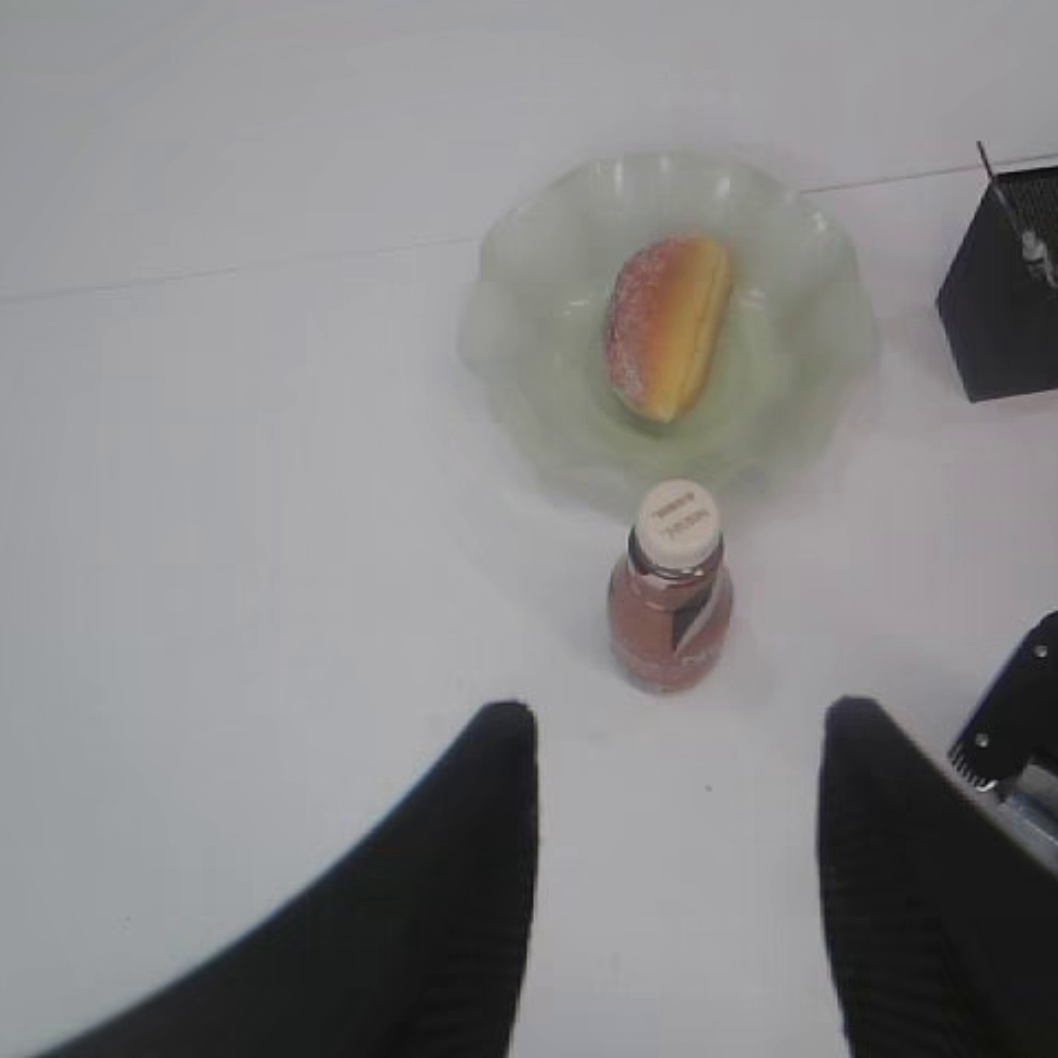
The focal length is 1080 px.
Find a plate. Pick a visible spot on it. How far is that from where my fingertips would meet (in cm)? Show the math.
Where the fingertips would meet: at (681, 778), depth ≈ 12.0 cm
Plate: at (530, 340), depth ≈ 59.6 cm
Forward = object depth - fingertip depth = 59.6 - 12.0 = 47.6 cm
Right of the fingertips ≈ -7.4 cm
Down from the fingertips ≈ -11.6 cm
Total distance = √(forward² + right² + down²) = √(47.6² + (-7.4)² + (-11.6)²) = 49.5 cm
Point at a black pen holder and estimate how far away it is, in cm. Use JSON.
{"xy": [1054, 278], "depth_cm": 52.7}
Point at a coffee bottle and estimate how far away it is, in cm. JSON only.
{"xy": [671, 591], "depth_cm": 42.5}
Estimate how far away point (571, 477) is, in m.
0.587
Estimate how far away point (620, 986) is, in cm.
48.6
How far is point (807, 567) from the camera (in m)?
0.570
